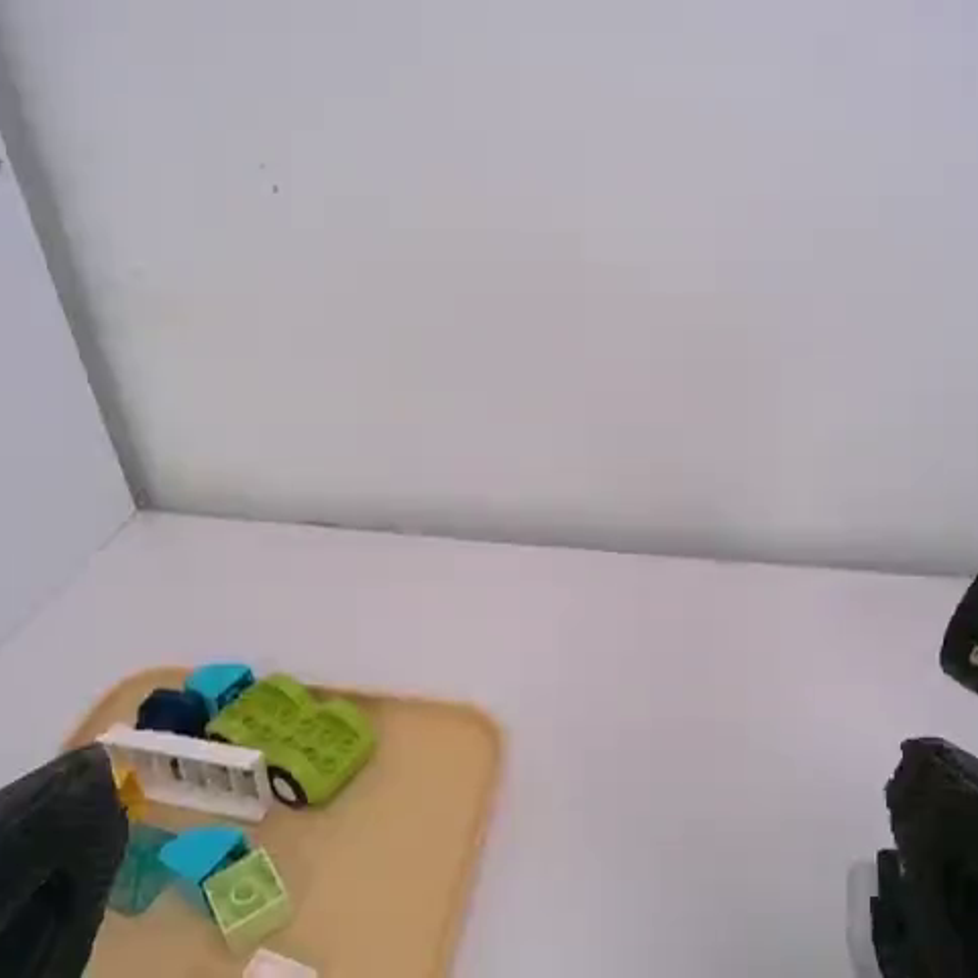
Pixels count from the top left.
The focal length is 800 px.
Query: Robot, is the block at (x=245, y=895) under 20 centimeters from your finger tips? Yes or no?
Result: no
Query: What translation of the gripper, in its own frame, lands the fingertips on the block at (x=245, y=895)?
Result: 12.7 centimeters to the left / 27.1 centimeters down / 19.0 centimeters forward
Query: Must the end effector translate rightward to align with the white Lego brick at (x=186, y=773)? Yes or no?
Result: no
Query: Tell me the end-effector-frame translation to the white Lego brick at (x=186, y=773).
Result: 17.8 centimeters to the left / 26.1 centimeters down / 25.9 centimeters forward
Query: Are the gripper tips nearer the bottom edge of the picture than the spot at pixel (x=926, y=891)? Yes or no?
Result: no
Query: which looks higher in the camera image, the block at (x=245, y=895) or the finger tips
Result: the finger tips
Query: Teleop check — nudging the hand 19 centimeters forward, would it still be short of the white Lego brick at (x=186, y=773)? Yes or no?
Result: yes
